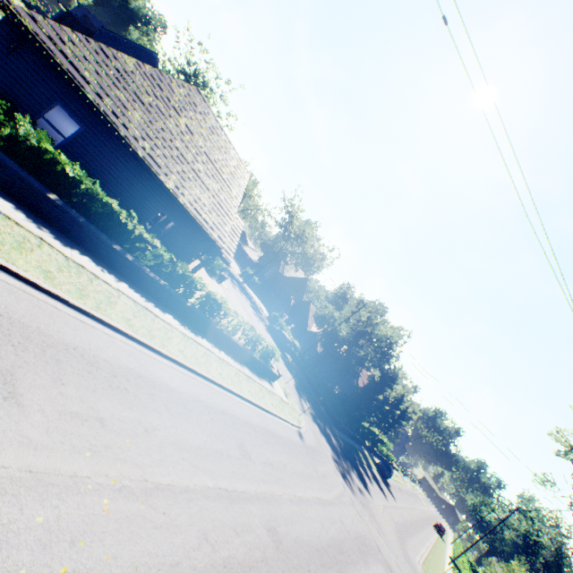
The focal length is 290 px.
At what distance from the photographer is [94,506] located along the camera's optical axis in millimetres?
4809

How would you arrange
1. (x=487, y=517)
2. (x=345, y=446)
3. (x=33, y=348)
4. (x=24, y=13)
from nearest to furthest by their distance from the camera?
(x=33, y=348), (x=24, y=13), (x=345, y=446), (x=487, y=517)

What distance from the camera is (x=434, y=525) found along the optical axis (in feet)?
176

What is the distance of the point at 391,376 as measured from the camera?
34.7 meters

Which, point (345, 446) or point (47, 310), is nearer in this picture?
point (47, 310)

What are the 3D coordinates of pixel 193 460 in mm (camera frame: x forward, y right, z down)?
(7758, -2509, 4715)

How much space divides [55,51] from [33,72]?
0.98 metres

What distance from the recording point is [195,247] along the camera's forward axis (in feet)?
50.6

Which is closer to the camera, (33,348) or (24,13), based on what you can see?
(33,348)

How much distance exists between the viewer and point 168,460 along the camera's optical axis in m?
6.96

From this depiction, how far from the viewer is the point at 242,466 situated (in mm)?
9672

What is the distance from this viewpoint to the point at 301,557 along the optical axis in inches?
360

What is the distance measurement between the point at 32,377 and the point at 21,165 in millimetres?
7044

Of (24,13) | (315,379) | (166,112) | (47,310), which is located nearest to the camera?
(47,310)

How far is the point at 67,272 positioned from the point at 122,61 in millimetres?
9201

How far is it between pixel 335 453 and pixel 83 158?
25.3 meters

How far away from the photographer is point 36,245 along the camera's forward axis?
7.88 meters

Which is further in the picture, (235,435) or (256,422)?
(256,422)

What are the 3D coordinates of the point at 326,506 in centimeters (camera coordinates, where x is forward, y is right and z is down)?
(1394, 194, 1069)

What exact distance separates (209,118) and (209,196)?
4.81 m

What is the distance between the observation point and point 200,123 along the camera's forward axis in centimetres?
1555

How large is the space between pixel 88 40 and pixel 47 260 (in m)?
8.47

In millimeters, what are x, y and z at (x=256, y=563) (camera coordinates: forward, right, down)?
(7211, -755, 6974)
